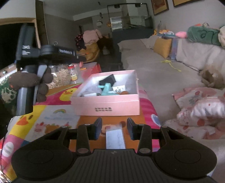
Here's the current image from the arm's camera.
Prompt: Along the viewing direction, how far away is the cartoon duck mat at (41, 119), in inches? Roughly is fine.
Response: 13 inches

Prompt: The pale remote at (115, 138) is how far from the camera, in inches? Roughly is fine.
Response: 9 inches

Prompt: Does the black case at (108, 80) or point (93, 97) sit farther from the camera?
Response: the black case at (108, 80)

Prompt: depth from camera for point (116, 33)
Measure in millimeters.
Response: 2007 millimeters

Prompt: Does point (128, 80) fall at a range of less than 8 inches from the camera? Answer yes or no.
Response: no

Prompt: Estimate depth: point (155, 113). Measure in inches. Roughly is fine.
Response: 12 inches

